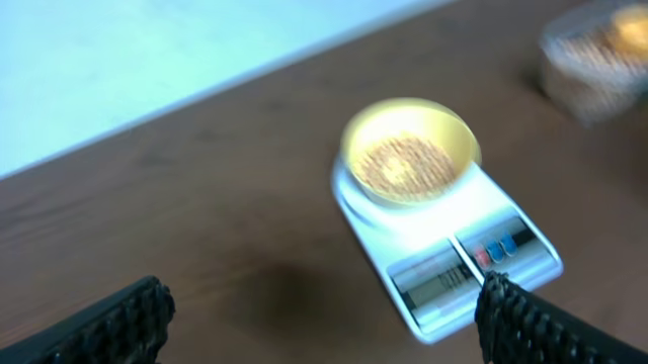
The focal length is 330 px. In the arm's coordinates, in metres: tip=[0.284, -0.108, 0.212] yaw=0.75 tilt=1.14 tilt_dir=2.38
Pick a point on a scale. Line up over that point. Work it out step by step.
Scale: pixel (432, 246)
Where the gripper would land: below the picture
Error right in the picture ~ 0.075 m
Error up in the picture ~ 0.112 m
Picture right, in the arm's axes = (cos(yaw), sin(yaw)) = (cos(0.75), sin(0.75)) = (0.732, 0.682)
Picture up, in the arm's axes = (-sin(yaw), cos(yaw)) = (-0.682, 0.732)
Move = error right * picture right + error up * picture up = 0.075 * (0.732, 0.682) + 0.112 * (-0.682, 0.732) = (-0.021, 0.133) m
New position = tip + move = (0.284, -0.108) + (-0.021, 0.133) = (0.263, 0.025) m
Length of the move = sqrt((-0.021)**2 + 0.133**2) = 0.135 m
Lined up before moving (within 0.02 m)? 0.135 >= 0.02, so no
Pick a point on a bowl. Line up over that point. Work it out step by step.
Bowl: pixel (399, 117)
Where the gripper would land: below the picture
Error right in the picture ~ 0.059 m
Error up in the picture ~ 0.235 m
Picture right, in the arm's axes = (cos(yaw), sin(yaw)) = (cos(0.75), sin(0.75)) = (0.732, 0.682)
Picture up, in the arm's axes = (-sin(yaw), cos(yaw)) = (-0.682, 0.732)
Move = error right * picture right + error up * picture up = 0.059 * (0.732, 0.682) + 0.235 * (-0.682, 0.732) = (-0.117, 0.212) m
New position = tip + move = (0.284, -0.108) + (-0.117, 0.212) = (0.167, 0.104) m
Length of the move = sqrt((-0.117)**2 + 0.212**2) = 0.242 m
Lined up before moving (within 0.02 m)? 0.242 >= 0.02, so no
